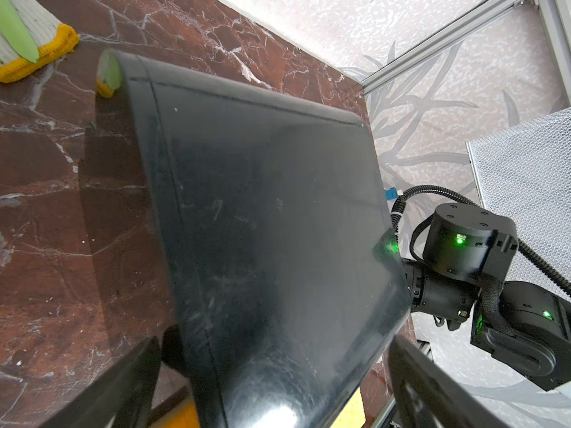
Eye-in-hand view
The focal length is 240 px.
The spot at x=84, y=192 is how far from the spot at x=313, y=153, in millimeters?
210 mm
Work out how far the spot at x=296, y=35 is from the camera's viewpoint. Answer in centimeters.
51.1 cm
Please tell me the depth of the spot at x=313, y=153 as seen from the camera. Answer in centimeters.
14.8 cm
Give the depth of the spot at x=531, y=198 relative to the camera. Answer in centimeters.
55.1 cm
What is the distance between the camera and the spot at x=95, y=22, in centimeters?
23.8 cm
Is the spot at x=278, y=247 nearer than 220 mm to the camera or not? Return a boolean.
True
